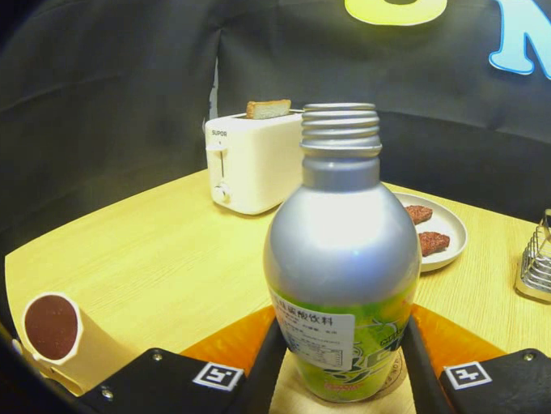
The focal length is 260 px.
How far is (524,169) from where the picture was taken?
38.1 centimetres

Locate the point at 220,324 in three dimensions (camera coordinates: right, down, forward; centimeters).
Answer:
(-6.3, 13.3, 24.1)

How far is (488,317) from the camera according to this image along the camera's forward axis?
0.19 m

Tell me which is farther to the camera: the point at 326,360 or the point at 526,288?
the point at 526,288

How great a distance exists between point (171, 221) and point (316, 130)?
42.5 cm

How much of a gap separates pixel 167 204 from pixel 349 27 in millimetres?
676

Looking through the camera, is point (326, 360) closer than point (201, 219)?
Yes

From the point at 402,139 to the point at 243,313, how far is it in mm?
570

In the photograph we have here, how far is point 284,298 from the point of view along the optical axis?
9.3 centimetres

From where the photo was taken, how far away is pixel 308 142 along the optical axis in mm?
85

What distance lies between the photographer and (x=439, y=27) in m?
0.39

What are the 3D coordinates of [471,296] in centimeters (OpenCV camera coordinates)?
(20.9, 12.0, 21.9)

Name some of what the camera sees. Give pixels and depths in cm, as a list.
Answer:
- wooden table (159, 265): 33.8 cm
- orange coaster (459, 342): 7.9 cm

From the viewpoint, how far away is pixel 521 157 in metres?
0.38

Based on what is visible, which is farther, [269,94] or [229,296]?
[269,94]

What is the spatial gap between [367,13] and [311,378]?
81.2cm

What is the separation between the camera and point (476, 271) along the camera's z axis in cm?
25.3

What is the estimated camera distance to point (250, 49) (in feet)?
2.69
